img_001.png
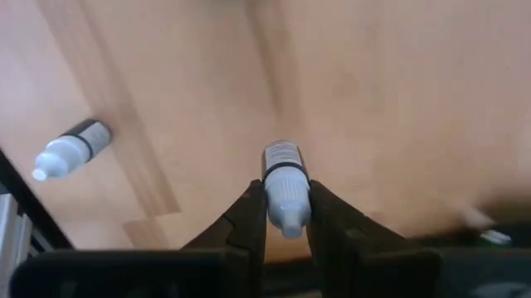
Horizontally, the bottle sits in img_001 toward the left.
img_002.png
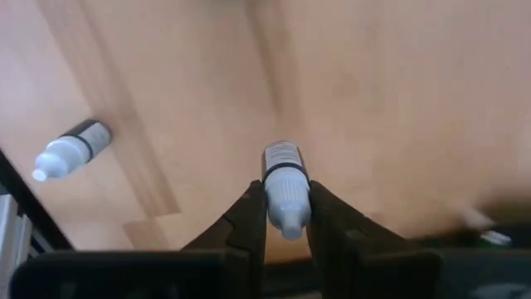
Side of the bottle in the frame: left.
